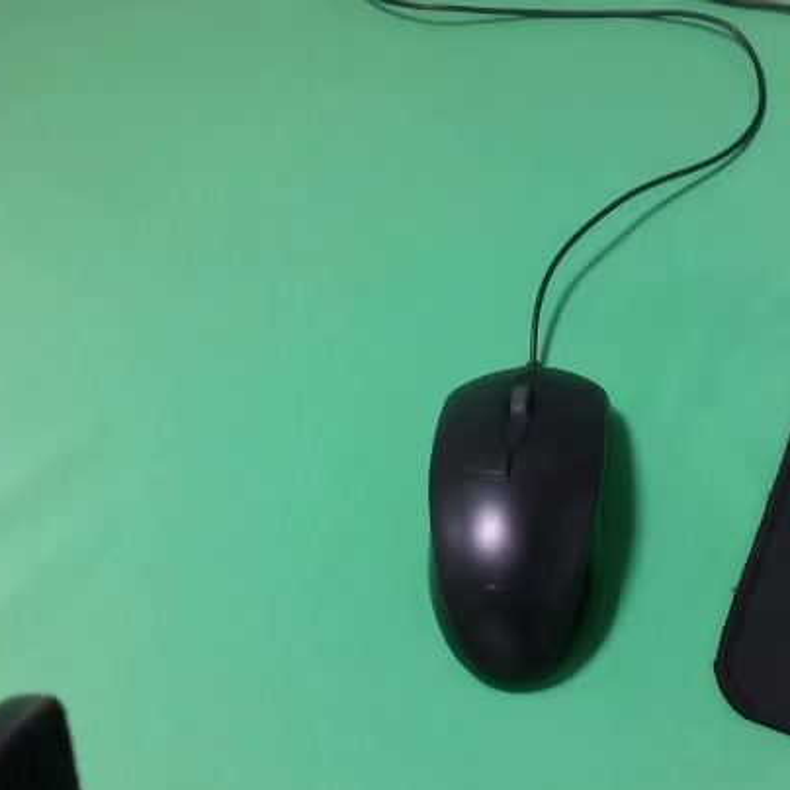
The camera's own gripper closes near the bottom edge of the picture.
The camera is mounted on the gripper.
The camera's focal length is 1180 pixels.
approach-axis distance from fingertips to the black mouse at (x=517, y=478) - 23.4 cm
